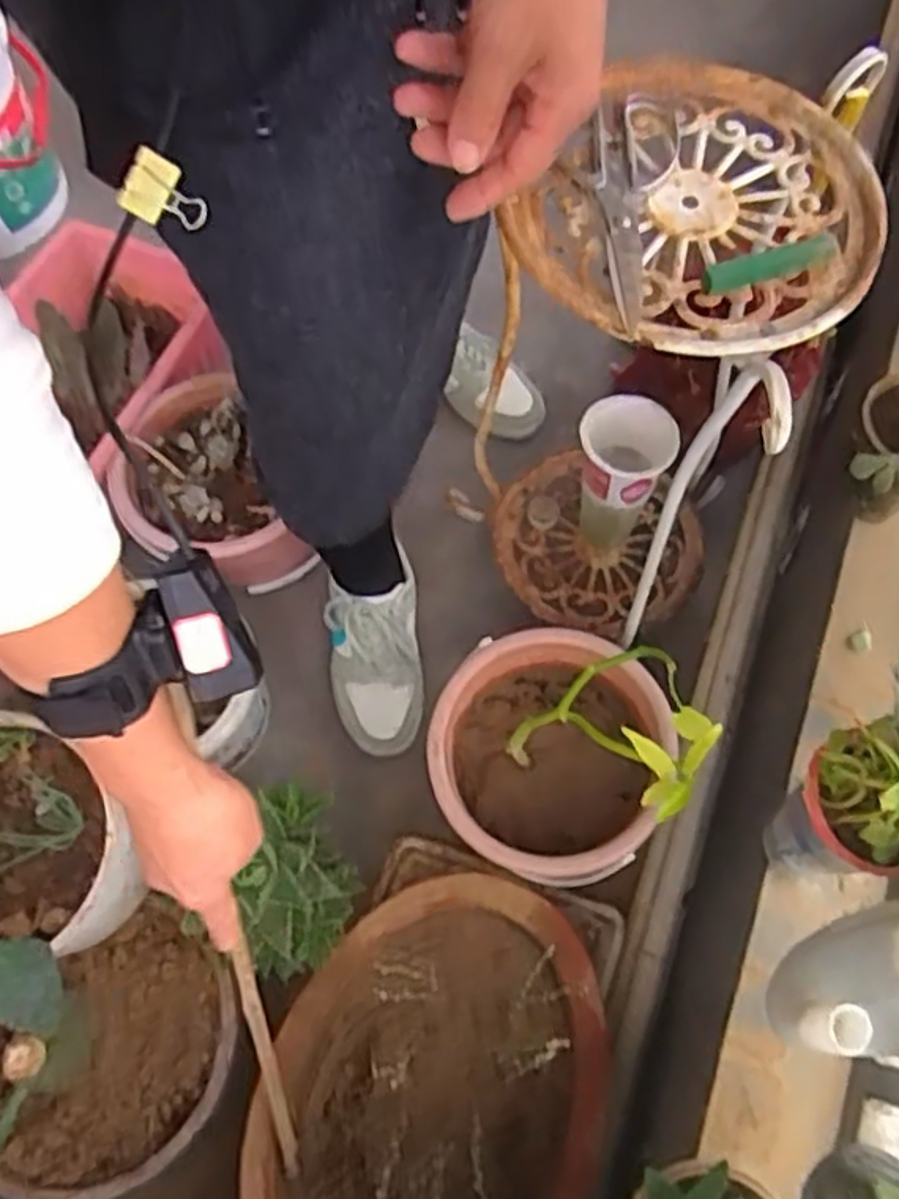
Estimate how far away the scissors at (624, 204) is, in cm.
52.6
